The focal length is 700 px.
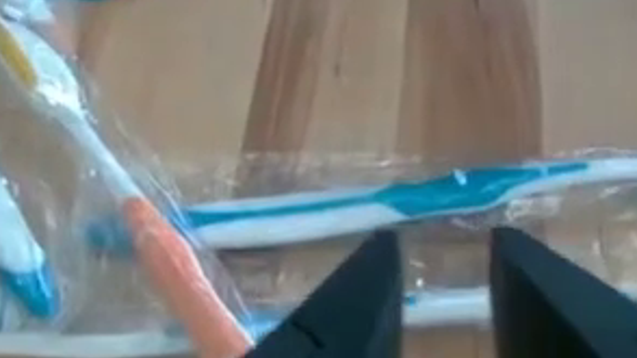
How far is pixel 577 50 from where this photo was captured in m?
0.220

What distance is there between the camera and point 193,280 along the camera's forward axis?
17.2 cm

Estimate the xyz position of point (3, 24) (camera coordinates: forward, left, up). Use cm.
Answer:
(19.7, 8.5, 4.2)

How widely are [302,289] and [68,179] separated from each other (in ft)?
0.234

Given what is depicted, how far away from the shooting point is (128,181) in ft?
0.635

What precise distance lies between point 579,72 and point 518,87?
0.022 m

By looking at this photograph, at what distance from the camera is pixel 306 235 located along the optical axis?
0.616 ft

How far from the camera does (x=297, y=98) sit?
0.694 feet

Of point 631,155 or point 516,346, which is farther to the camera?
point 631,155

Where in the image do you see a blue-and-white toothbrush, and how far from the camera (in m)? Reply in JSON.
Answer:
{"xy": [438, 194], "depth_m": 0.185}

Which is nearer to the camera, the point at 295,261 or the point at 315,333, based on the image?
the point at 315,333

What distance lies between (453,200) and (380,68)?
54 mm

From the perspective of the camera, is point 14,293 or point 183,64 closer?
point 14,293

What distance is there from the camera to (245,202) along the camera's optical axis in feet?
0.632

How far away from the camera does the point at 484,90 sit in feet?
0.698

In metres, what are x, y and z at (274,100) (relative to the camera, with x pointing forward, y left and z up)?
(0.211, 0.013, 0.023)

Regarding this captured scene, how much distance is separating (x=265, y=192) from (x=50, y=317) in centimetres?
6.1

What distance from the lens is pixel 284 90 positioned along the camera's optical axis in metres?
0.213
